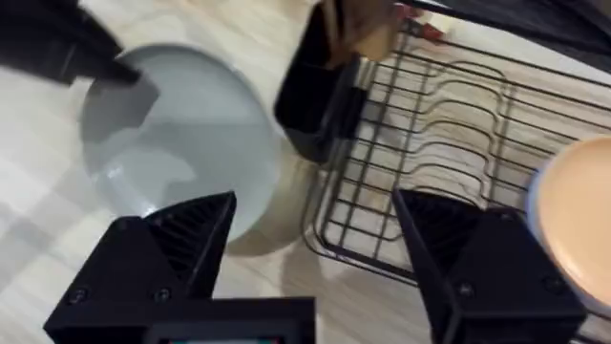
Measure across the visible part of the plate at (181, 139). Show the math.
Physical size ≈ 16.1 cm
Edges: (82, 115), (279, 159)
Size in pixels = sqrt((279 - 82)^2 + (159 - 115)^2) = 202 px
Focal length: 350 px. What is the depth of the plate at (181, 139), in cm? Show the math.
Distance = focal length * physical size / size in pixels = 350 * 16.1 / 202 = 27.9 cm
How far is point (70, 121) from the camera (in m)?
0.485
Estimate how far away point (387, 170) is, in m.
0.438
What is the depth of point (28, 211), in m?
0.452
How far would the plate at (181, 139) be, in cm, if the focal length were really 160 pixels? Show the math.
Distance = focal length * physical size / size in pixels = 160 * 16.1 / 202 = 12.8 cm
